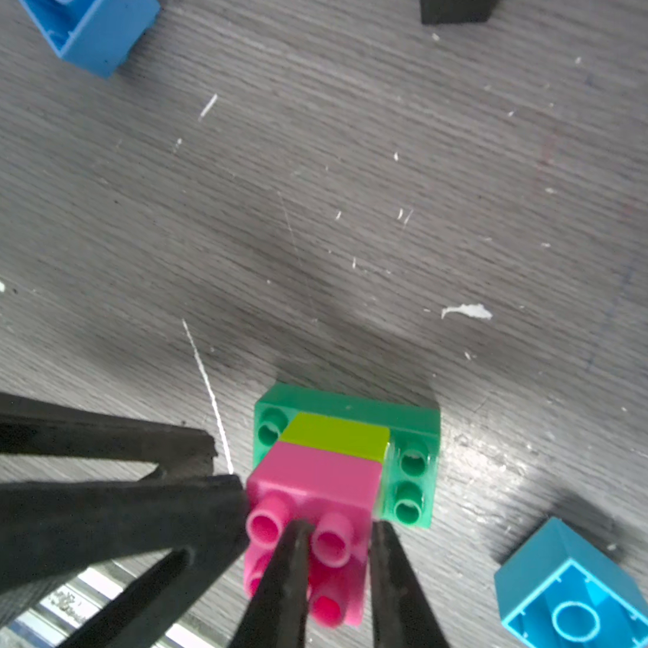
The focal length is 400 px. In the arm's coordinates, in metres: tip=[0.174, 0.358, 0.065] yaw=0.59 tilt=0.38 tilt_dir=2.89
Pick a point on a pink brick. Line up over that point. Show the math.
Pink brick: pixel (318, 485)
Spot straight below the gripper: (350, 539)
Gap right in the image ≈ -0.008 m
Gap up in the image ≈ 0.011 m
Image right, in the arm's axes = (cos(yaw), sin(yaw)) = (cos(0.59), sin(0.59)) = (0.831, 0.556)
Image up, in the arm's axes = (-sin(yaw), cos(yaw)) = (-0.556, 0.831)
Move = gap right × image right + gap up × image up = -0.008 × (0.831, 0.556) + 0.011 × (-0.556, 0.831) = (-0.013, 0.005) m
Goal = tip + move = (0.174, 0.358) + (-0.013, 0.005) = (0.161, 0.363) m
Distance to move = √((-0.013)² + 0.005²) = 0.014 m
Lined up before moving (within 0.02 m)? 0.014 < 0.02, so yes
